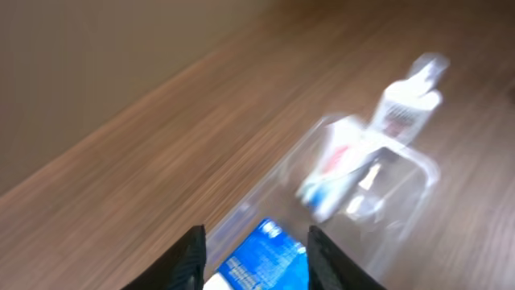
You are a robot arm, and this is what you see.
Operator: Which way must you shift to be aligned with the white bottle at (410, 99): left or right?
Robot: right
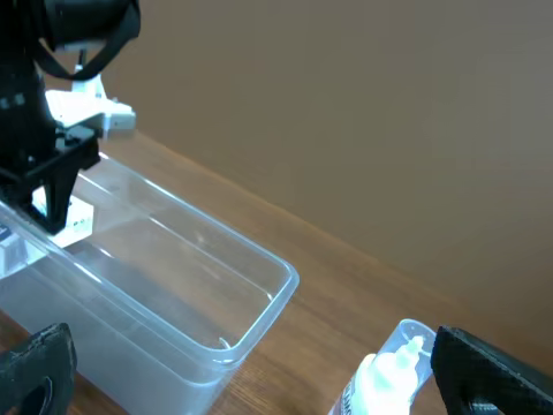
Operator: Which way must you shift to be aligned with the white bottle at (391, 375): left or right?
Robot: right
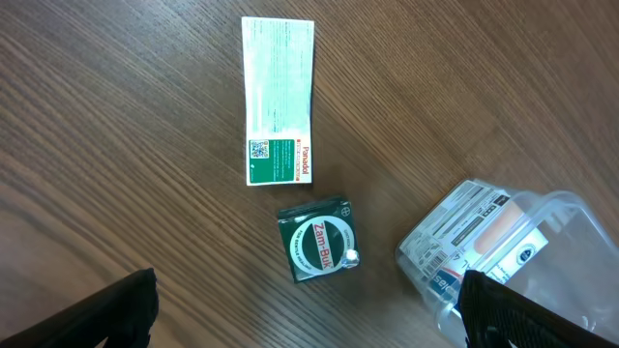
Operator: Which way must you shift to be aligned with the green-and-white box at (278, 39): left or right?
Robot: left
